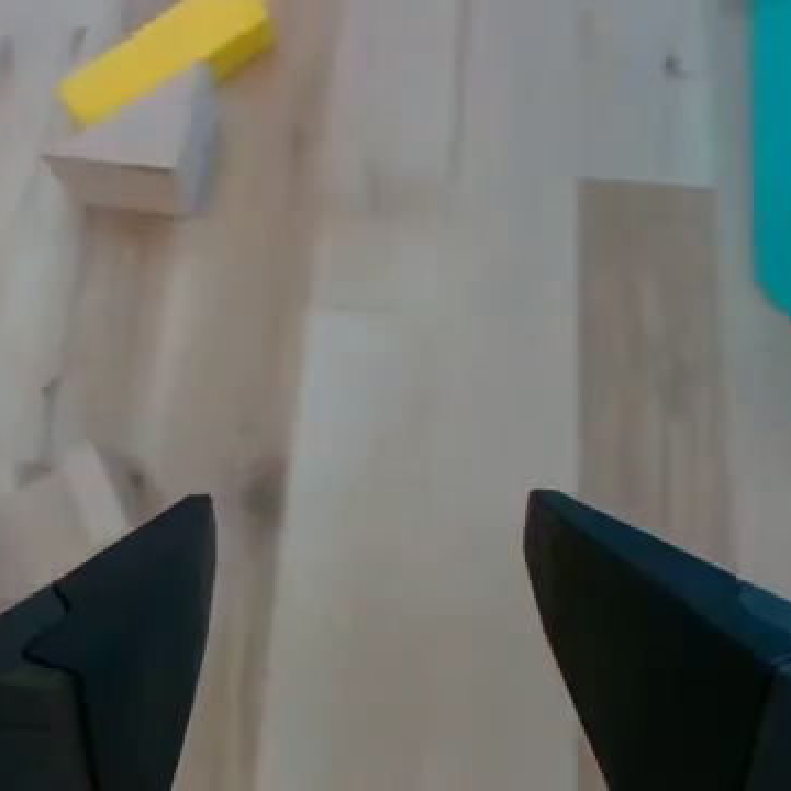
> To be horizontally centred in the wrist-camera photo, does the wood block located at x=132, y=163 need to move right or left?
right
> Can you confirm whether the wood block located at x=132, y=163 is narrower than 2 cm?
nope
